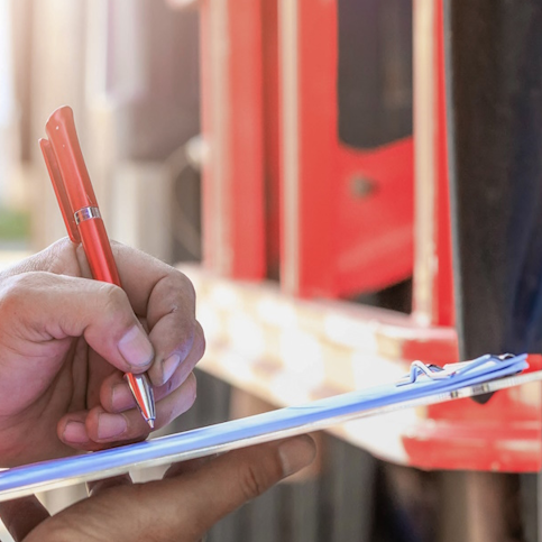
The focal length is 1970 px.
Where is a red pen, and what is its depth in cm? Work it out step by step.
Position in the image: (86, 221)
Edge pixels: (54, 112), (150, 426)
Size in the image = √((150 − 54)² + (426 − 112)²) = 328 px
Real size ≈ 14.5 cm
Distance = focal length × real size ÷ size in the image = 1970 × 14.5 ÷ 328 = 87.1 cm
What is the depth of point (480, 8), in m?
0.86
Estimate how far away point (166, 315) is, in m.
0.85
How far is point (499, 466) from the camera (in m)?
0.94
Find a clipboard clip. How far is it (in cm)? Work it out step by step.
Position in the image: (449, 370)
Edge pixels: (401, 382), (513, 356)
Size in the image = √((513 − 401)² + (382 − 356)²) = 115 px
Real size ≈ 4.5 cm
Distance = focal length × real size ÷ size in the image = 1970 × 4.5 ÷ 115 = 77.1 cm
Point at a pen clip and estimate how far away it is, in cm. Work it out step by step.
Position in the image: (71, 161)
Edge pixels: (57, 109), (83, 208)
Size in the image = √((83 − 57)² + (208 − 109)²) = 102 px
Real size ≈ 4.5 cm
Distance = focal length × real size ÷ size in the image = 1970 × 4.5 ÷ 102 = 86.9 cm
